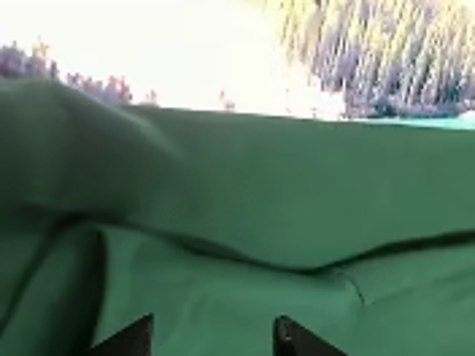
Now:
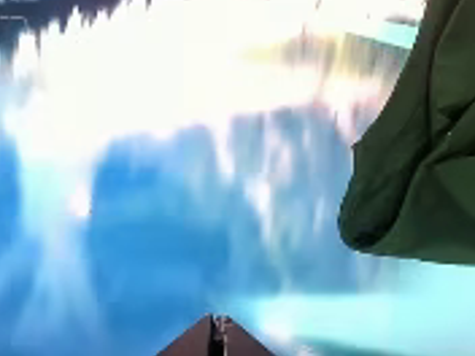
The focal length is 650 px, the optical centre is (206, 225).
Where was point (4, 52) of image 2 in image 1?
out of view
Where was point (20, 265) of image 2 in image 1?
out of view
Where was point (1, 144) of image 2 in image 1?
out of view
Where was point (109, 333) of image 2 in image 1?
out of view
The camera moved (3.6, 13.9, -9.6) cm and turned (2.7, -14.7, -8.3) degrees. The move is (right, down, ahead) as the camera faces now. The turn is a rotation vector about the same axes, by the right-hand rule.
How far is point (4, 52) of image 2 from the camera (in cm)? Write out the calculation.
In image 1: out of view, so can't triangulate
Estimated depth: about 41.3 cm
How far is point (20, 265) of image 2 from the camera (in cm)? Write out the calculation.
In image 1: out of view, so can't triangulate
Estimated depth: about 46.6 cm
